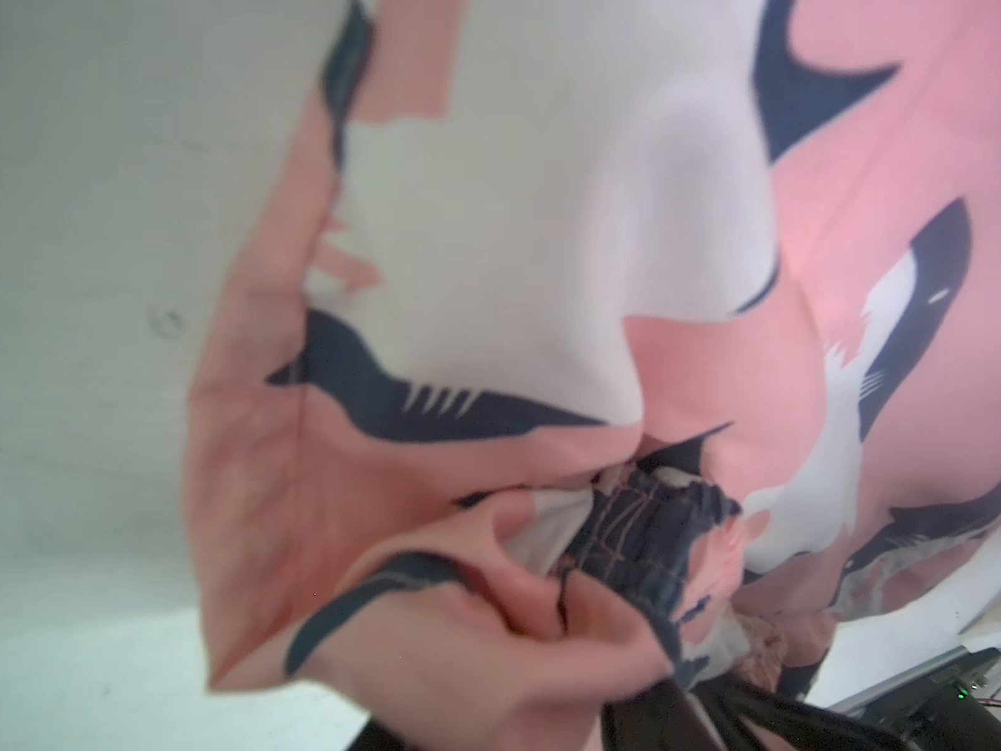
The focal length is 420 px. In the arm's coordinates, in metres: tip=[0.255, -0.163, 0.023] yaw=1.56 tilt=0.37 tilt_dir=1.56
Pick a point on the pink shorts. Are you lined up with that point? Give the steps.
Pink shorts: at (919, 260)
Spot straight below the gripper: (520, 561)
Offset right in the image ≈ 0.102 m
Offset up in the image ≈ 0.064 m
Image right, in the arm's axes = (cos(yaw), sin(yaw)) = (cos(1.56), sin(1.56)) = (0.011, 1.000)
Image up, in the arm's axes = (-sin(yaw), cos(yaw)) = (-1.000, 0.011)
Move = offset right · image right + offset up · image up = 0.102 · (0.011, 1.000) + 0.064 · (-1.000, 0.011) = (-0.063, 0.103) m
Target = tip + move = (0.255, -0.163) + (-0.063, 0.103) = (0.192, -0.060) m
Distance to move = √((-0.063)² + 0.103²) = 0.121 m
Lined up (within 0.02 m)? 0.121 ≥ 0.02, so no
